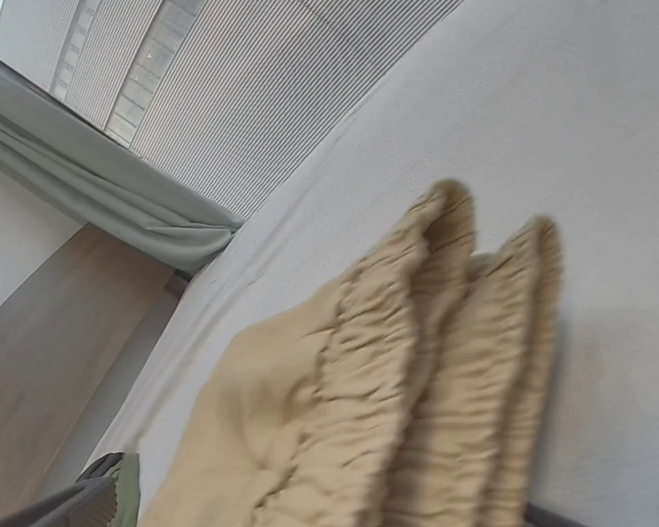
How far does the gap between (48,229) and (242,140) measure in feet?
2.574

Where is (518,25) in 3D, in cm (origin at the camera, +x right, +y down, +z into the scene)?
(19.8, -24.6, 31.4)

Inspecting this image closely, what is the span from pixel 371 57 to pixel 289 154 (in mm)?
378

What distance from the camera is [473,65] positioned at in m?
0.343

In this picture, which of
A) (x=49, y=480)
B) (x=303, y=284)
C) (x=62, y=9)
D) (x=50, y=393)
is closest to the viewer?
(x=303, y=284)

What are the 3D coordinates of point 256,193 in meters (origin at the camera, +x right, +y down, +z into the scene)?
(-0.241, -0.240, 1.171)

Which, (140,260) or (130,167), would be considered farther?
(140,260)

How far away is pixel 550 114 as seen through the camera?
18.0 centimetres

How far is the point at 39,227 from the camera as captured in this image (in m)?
1.025

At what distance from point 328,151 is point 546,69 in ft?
1.818

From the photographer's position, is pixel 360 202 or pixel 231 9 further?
pixel 231 9

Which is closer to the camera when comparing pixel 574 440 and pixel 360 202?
pixel 574 440

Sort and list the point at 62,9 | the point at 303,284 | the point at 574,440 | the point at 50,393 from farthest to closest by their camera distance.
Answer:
the point at 62,9
the point at 50,393
the point at 303,284
the point at 574,440

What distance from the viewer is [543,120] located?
0.182 m

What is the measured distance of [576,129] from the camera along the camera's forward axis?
15.4cm

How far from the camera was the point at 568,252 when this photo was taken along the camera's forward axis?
0.389 ft

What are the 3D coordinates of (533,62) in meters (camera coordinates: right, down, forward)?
(0.155, -0.151, 0.234)

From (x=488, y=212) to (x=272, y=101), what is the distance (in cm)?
97.8

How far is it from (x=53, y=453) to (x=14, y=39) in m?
1.401

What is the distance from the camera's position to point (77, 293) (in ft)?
3.136

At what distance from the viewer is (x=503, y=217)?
161 millimetres

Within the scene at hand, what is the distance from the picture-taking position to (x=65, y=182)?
1009 mm

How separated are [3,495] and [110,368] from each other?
18.39 inches
